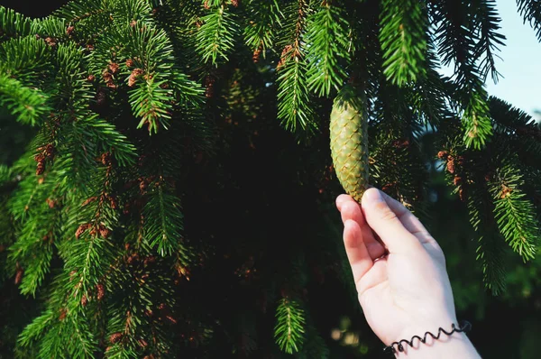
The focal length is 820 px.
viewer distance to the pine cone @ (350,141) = 69.0 cm
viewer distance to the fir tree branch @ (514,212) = 75.3 cm
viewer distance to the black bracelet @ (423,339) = 73.1 cm
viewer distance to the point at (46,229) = 85.5 cm
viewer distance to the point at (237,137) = 93.5 cm
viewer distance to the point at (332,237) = 94.5 cm
